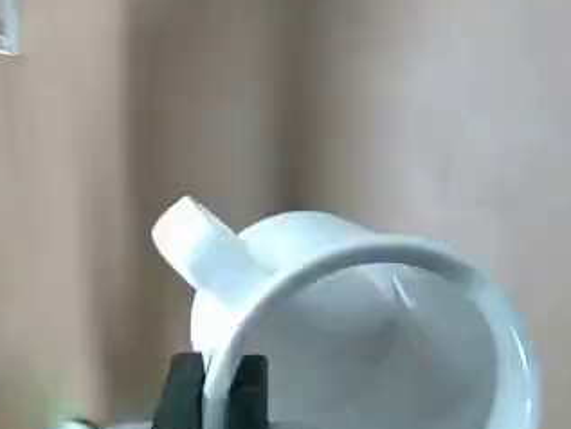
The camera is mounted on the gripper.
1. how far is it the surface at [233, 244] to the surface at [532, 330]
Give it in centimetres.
38.7 centimetres.
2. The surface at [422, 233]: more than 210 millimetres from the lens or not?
Yes.
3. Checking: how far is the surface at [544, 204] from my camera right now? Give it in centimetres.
45.9 centimetres.
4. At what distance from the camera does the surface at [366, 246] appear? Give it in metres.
0.148 metres.
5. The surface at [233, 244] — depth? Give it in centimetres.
15.8 centimetres.
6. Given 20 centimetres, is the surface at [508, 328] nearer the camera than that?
Yes.
